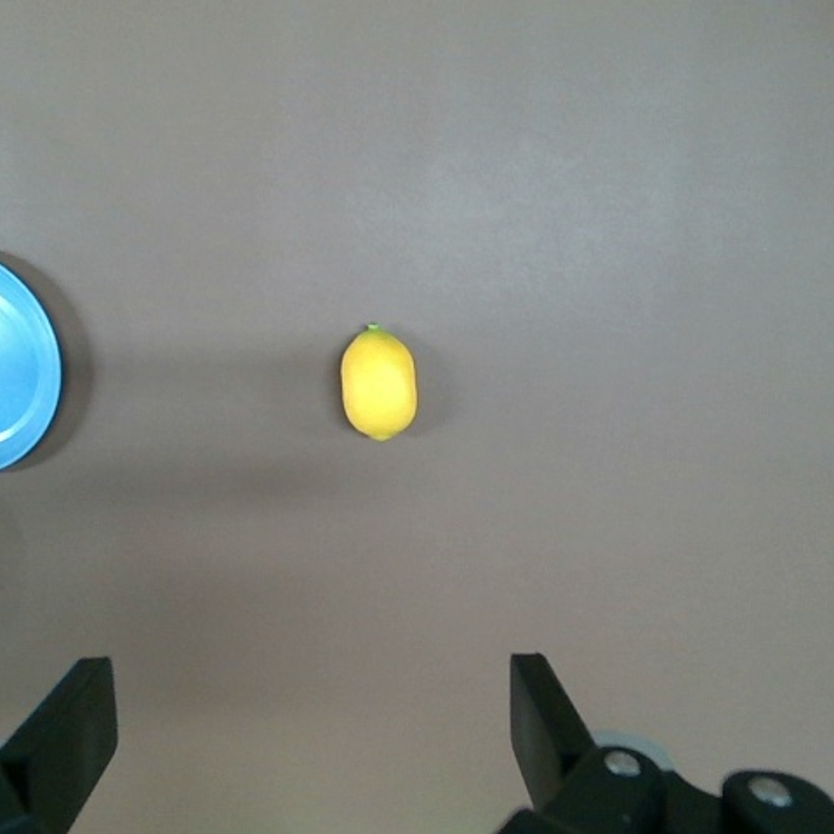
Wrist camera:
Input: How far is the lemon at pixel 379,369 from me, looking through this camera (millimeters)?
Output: 505
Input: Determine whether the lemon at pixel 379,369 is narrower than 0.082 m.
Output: Yep.
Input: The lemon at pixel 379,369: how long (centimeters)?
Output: 9.3
